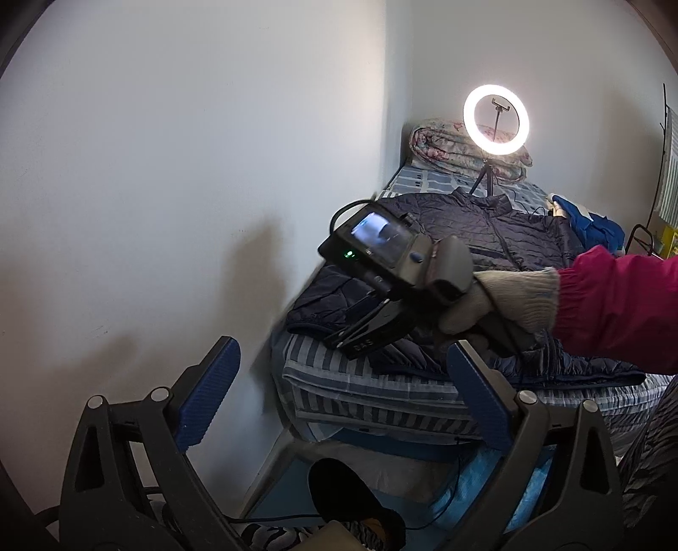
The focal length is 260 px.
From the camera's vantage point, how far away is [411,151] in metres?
1.325

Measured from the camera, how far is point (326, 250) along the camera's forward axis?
17.6cm

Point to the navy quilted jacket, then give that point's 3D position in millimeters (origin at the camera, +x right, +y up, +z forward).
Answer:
(500,237), at (433, 82, 592)

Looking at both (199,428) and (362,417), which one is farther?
(362,417)

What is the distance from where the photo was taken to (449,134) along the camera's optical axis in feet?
3.912

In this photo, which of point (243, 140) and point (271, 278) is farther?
point (271, 278)

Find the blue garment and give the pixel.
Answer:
(593, 225)

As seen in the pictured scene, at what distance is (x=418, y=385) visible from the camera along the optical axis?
0.927 feet

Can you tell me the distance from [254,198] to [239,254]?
0.065 meters

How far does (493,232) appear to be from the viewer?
625mm

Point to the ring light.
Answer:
(496, 121)

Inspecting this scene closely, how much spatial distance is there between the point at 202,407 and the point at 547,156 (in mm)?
2100

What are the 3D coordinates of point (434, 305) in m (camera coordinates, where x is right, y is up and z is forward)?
(0.071, -0.027, 0.181)

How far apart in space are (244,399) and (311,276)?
0.239 metres

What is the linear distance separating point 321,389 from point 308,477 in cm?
26.6

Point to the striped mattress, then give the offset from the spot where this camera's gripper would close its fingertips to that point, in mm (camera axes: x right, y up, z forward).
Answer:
[365, 394], offset (34, -120, 161)

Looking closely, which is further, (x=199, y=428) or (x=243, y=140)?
(x=243, y=140)

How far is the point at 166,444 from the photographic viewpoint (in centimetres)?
4.6

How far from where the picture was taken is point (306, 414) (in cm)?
33.9

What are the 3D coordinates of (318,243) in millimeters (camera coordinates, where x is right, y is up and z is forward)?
(-34, 46, 471)

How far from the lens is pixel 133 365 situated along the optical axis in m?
0.151
